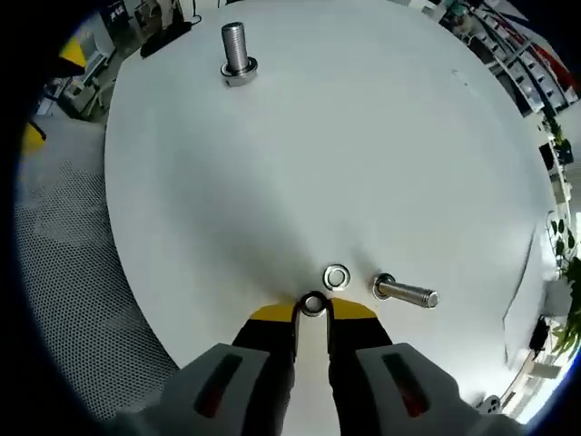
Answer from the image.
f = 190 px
the depth at the spot at pixel (333, 252) (meters)?

0.130

Given the spot at pixel (294, 125) and the washer at (312, 305), return the one closer to the camera.

washer at (312, 305)

distance camera the round white tabletop at (381, 136)
[meters]

0.152

What distance is the spot at pixel (331, 113) from the camera at (meters)?

0.152

